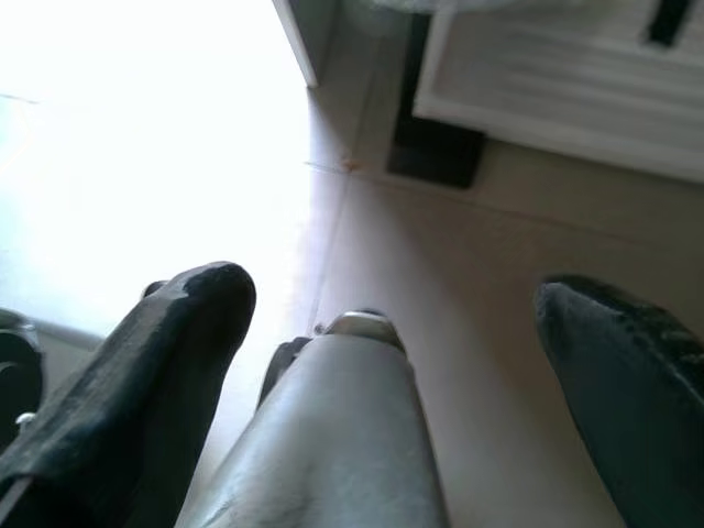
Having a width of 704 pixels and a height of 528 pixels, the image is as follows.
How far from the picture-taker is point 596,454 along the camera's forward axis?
80 millimetres

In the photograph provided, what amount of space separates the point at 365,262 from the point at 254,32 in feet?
1.166

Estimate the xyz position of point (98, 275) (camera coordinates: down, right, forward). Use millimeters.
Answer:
(21, -356, 624)

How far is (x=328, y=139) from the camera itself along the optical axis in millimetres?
600

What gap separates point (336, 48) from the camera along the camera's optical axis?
58.9 centimetres

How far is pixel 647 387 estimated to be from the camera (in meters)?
0.066

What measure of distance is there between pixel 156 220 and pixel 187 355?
1.997 ft

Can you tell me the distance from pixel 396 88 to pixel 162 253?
39.2 cm

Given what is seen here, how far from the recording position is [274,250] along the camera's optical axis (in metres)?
0.604

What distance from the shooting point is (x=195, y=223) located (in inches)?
24.25

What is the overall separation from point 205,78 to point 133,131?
0.127 metres

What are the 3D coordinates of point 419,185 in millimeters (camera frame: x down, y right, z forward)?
(-99, 91, 588)

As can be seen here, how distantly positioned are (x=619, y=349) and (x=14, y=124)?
81.6cm

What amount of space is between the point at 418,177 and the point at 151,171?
0.374 metres

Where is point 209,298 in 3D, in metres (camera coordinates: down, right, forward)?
(0.007, -0.025, 0.080)

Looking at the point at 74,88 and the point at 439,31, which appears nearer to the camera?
the point at 439,31

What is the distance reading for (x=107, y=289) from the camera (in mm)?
622

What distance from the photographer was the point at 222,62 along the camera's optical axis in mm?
619

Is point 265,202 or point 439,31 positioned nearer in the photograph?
point 439,31

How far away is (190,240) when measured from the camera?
2.019ft
